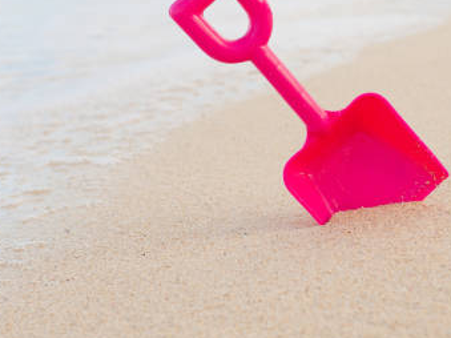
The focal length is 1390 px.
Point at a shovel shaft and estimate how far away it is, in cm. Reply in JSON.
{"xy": [290, 89], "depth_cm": 97.0}
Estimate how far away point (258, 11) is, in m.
0.954
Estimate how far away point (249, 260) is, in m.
0.921
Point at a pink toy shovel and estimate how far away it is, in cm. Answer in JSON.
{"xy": [334, 137], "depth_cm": 97.9}
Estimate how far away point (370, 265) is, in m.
0.880
